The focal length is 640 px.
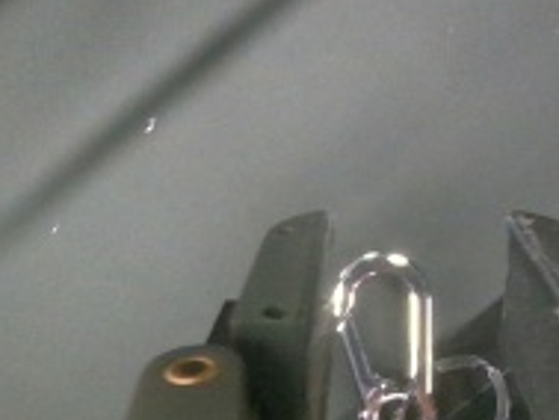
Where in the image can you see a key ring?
(501, 409)

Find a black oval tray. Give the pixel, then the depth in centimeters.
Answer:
(175,167), 15.7 centimeters

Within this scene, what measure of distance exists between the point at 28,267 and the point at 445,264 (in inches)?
3.92

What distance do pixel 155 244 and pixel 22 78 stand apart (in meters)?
0.049

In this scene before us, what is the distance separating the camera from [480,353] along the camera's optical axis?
0.154 metres

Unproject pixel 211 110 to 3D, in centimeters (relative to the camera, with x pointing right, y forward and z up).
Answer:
(-1.6, 15.6, 2.3)

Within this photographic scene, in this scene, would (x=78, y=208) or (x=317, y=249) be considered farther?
(x=78, y=208)

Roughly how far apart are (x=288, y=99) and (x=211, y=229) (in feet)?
0.119

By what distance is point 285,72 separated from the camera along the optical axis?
0.508ft

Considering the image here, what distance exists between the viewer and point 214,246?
0.515 ft

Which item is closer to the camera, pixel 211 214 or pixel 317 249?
pixel 317 249

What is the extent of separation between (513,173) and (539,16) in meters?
0.039

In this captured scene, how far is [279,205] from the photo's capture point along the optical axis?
15.6 centimetres

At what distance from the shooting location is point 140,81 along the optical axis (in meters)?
0.157

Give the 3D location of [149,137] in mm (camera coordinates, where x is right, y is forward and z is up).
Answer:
(-30, 157, 17)

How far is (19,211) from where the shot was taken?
15.9 cm

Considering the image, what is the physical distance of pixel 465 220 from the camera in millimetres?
153

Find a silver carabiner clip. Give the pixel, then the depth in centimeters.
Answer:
(374,388), 15.4 centimeters

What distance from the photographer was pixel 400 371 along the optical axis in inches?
6.08
